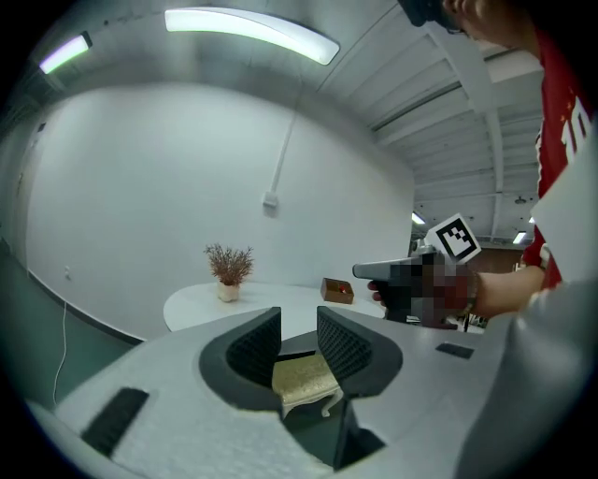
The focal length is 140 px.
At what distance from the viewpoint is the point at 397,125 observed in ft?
3.603

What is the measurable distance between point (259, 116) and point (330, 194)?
86.7 centimetres

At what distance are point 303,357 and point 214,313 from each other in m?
0.594

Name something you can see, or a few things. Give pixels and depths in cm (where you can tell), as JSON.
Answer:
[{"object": "pot", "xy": [230, 266], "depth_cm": 56.9}, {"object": "wooden box", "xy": [337, 292], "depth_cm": 85.4}, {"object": "stool", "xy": [304, 380]}]

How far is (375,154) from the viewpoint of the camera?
4.521ft

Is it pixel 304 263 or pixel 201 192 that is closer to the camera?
pixel 201 192

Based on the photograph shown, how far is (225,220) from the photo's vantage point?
2.803 feet

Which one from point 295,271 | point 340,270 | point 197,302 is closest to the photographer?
point 197,302

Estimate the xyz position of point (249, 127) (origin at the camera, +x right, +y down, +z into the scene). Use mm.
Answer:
(-370, -828, 867)

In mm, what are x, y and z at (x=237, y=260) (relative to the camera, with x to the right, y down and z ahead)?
(-269, 101, 592)

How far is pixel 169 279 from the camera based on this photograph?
0.717 metres

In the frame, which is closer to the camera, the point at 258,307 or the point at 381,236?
the point at 258,307

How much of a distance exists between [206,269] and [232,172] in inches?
26.41

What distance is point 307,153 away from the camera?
105.7 cm

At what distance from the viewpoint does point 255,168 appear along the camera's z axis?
2.987 ft

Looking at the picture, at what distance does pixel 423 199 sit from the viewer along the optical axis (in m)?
2.571

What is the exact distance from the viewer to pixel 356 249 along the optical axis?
1.283m

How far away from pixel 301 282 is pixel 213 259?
695 millimetres
